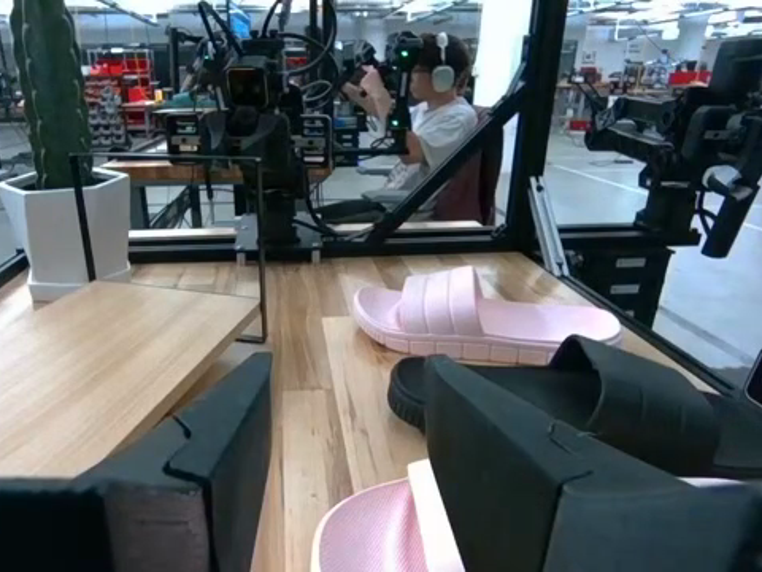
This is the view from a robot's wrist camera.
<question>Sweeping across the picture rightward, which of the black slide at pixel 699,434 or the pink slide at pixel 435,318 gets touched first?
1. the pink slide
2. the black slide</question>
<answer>1</answer>
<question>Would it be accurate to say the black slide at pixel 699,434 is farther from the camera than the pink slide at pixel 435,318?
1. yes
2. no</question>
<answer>2</answer>
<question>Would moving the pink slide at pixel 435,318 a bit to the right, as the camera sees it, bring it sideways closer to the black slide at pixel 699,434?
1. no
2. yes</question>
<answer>2</answer>
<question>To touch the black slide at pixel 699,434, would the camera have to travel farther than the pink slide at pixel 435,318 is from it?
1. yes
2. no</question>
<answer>2</answer>
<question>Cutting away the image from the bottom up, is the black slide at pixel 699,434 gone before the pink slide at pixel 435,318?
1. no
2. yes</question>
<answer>2</answer>
